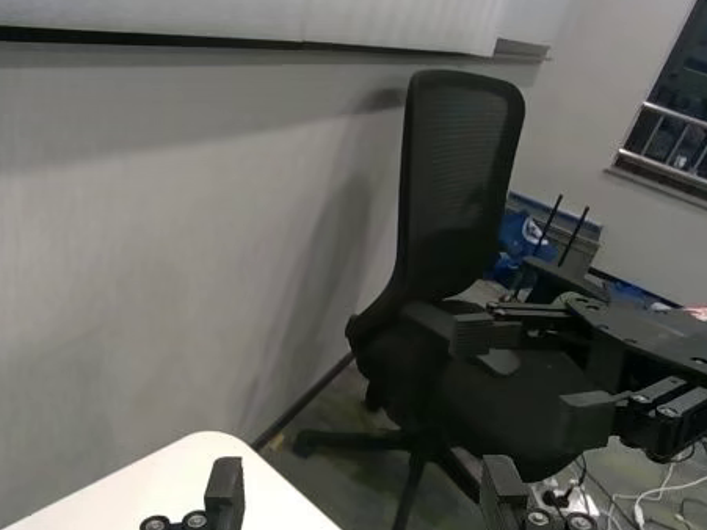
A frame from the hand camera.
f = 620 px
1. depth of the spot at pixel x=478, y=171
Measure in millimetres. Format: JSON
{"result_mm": 1306}
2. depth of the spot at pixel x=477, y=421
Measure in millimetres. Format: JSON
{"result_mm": 1109}
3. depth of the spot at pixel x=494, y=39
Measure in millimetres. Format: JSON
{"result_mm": 1501}
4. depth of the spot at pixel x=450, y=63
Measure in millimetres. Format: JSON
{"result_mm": 1414}
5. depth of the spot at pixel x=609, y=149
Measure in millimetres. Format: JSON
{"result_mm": 2665}
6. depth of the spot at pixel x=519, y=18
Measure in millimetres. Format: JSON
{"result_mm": 1685}
